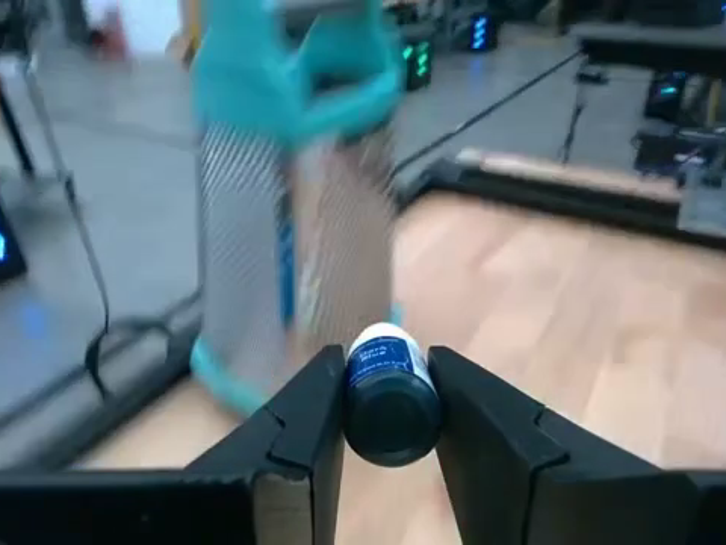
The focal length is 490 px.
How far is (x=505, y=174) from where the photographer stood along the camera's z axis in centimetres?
64.9

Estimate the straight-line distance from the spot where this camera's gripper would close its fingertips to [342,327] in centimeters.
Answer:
19.8

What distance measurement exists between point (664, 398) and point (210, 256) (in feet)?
1.038

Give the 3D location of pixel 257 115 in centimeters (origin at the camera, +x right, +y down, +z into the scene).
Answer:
(-4.7, -7.0, 21.7)

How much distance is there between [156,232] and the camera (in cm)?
241.7

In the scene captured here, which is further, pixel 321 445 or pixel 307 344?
pixel 307 344

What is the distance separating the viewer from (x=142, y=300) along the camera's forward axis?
192.4 cm

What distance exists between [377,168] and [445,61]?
19.520ft

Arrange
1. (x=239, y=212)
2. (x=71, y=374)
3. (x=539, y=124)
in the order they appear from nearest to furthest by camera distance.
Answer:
(x=239, y=212), (x=71, y=374), (x=539, y=124)

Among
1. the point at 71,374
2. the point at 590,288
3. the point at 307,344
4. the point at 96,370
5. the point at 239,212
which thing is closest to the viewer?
the point at 239,212

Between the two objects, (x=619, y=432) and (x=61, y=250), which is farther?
(x=61, y=250)

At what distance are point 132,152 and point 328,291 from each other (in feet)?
12.271

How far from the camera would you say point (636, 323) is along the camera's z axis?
413 millimetres

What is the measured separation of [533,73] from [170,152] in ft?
12.205

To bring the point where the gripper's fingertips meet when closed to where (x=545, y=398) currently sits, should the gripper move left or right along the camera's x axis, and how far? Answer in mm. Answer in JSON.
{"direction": "right", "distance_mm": 121}

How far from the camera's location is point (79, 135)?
12.794 ft

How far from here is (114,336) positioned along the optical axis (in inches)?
54.26

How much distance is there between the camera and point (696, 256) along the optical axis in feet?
1.651

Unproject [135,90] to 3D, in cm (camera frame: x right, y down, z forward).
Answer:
(-243.4, -194.5, 510.0)

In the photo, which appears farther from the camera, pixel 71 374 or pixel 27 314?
pixel 27 314

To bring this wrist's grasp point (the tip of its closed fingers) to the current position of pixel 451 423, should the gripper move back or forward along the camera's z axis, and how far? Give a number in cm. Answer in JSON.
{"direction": "back", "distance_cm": 2.1}

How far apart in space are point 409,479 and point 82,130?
4.586 meters

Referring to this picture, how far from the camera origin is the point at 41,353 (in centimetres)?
167.0

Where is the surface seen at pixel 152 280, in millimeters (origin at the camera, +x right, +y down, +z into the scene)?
(-903, 36, 2045)

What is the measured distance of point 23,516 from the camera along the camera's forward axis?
1.36 inches

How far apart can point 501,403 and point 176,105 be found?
5.179 metres

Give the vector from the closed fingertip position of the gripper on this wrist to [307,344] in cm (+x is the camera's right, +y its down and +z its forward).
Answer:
(-3.7, 2.2, 17.4)
